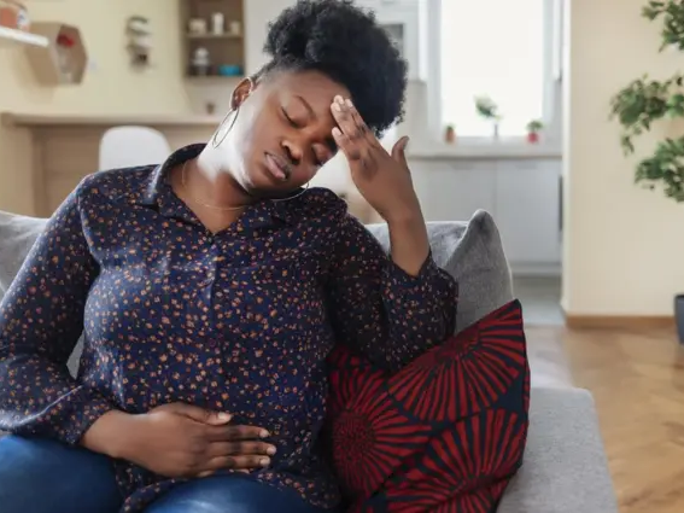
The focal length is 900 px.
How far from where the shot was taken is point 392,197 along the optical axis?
117cm

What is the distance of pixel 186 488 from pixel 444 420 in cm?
32

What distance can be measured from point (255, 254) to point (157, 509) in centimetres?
34

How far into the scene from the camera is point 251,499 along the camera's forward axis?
102 cm

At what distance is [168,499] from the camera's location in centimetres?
104

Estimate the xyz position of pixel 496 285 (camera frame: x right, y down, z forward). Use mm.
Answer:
(226, 42, 1307)

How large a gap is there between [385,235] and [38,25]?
3.82 m

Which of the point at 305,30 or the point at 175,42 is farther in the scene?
the point at 175,42

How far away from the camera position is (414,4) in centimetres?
648

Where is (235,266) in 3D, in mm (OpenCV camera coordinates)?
(-135, 12, 1143)

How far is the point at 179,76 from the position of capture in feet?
22.0

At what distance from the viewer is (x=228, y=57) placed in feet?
22.6

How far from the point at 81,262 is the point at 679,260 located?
3.75 metres

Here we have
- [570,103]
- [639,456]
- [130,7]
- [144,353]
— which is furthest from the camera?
[130,7]

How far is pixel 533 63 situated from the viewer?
21.3 ft

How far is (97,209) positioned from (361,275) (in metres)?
0.36

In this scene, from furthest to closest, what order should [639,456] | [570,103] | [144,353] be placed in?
1. [570,103]
2. [639,456]
3. [144,353]

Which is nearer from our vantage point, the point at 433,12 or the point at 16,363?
the point at 16,363

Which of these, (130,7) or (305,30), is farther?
(130,7)

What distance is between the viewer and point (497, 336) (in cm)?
114

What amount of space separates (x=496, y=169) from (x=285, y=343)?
5279 millimetres

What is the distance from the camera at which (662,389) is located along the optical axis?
131 inches

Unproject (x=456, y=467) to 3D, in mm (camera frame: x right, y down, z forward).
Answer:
(137, 252, 1066)
